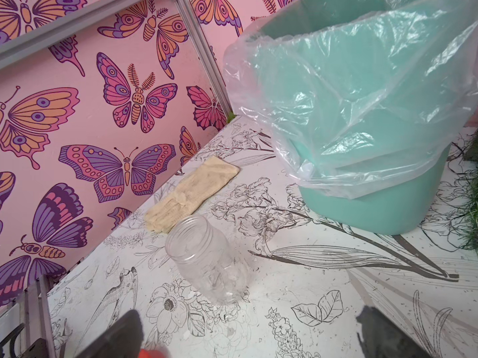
Distance from the fingertips to the teal bin located at 387,211: 9.8 inches.
Depth-wise, along the approach, the jar located at 210,264 lies in front of the fingers by 6.0 inches.
The sideways correction needed to align the end effector with the jar located at 210,264 is 2.0 inches to the left.
